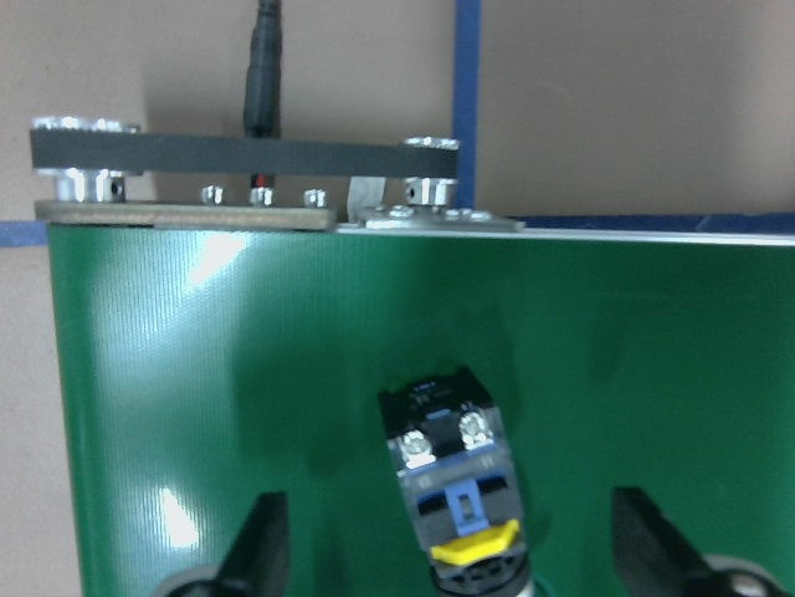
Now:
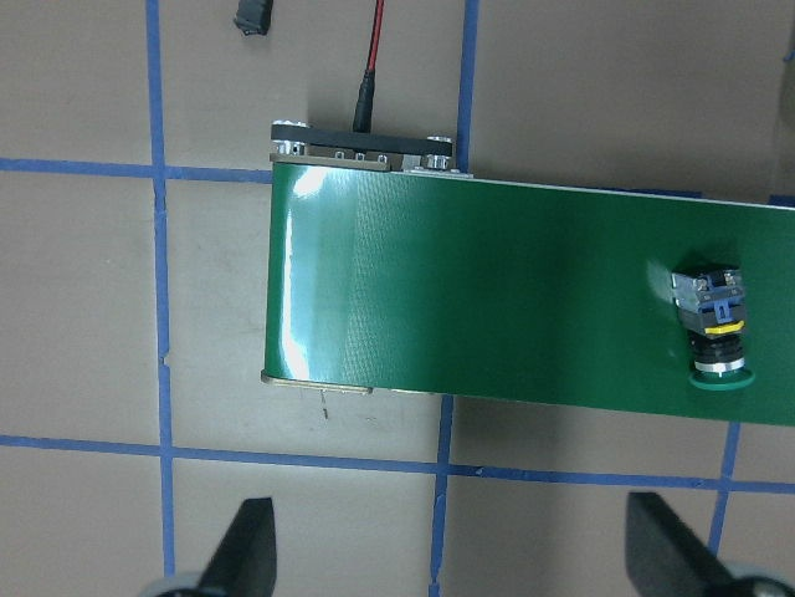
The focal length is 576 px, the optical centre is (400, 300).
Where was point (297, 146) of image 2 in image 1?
[104, 180]
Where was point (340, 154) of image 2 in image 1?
[215, 194]
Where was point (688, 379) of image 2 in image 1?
out of view
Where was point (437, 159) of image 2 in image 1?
[429, 187]
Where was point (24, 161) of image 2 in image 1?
out of view
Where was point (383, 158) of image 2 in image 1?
[315, 197]
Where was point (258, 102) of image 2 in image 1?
[36, 77]
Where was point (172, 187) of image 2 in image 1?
out of view
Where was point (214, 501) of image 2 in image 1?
out of view
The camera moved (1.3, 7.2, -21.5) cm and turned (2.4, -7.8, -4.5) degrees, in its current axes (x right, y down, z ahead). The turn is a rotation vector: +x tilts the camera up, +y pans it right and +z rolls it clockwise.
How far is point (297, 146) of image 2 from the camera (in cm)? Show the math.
Same point in image 1: (104, 180)
Lens distortion: small
Without the rotation = (104, 180) rotated by (-2.4, 7.8, 4.5) degrees = (208, 193)
Parallax in x = 208 - 297 = -89 px
Pixels from centre = 208 - 400 = -192 px
Depth = (focal length * move right - pixels from centre * move ahead) / parallax = (576 * 1.3 - (-192) * (-21.5)) / (-89) = (748.8 - 4128) / (-89) = -3379.2 / (-89) = 38.0 cm
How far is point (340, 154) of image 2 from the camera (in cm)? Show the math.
Same point in image 1: (215, 194)
Lens distortion: small
Without the rotation = (215, 194) rotated by (-2.4, 7.8, 4.5) degrees = (307, 211)
Parallax in y = 211 - 154 = 57 px
Pixels from centre = 211 - 300 = -89 px
Depth = (focal length * move down - pixels from centre * move ahead) / parallax = (576 * 7.2 - (-89) * (-21.5)) / 57 = (4147.2 - 1913.5) / 57 = 2233.7 / 57 = 39.2 cm
